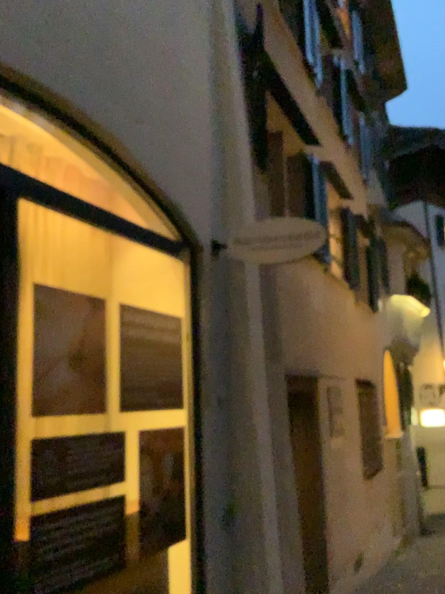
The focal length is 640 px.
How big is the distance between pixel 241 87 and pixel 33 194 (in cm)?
250

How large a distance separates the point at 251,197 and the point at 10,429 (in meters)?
2.53

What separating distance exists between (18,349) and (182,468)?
4.69 ft

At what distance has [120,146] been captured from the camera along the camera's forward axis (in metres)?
3.13

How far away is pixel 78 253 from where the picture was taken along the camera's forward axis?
150 inches

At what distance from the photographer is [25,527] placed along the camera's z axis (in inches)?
90.5

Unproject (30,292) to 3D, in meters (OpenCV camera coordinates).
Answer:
(-0.74, -0.02, 2.49)

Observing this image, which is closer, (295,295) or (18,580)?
(18,580)

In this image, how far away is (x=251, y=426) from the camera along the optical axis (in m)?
4.02

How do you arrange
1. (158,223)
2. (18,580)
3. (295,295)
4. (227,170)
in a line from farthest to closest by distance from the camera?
1. (295,295)
2. (227,170)
3. (158,223)
4. (18,580)

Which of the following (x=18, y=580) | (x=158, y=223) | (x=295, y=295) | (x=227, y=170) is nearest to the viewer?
(x=18, y=580)

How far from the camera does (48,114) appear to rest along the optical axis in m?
2.69

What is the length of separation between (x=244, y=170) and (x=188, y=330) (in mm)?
1279

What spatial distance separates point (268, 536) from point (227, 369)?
1.07 metres

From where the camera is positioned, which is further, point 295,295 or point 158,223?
point 295,295

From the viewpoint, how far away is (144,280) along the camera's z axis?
3.96m

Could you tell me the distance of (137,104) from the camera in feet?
10.8

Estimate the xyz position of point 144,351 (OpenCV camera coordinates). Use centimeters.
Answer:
(-40, 28, 327)

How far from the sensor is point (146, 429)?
3.15 m

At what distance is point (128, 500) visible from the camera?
9.54 feet

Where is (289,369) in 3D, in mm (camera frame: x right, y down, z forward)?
(481, 522, 4582)

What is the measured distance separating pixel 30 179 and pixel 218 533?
232cm

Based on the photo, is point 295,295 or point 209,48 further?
point 295,295
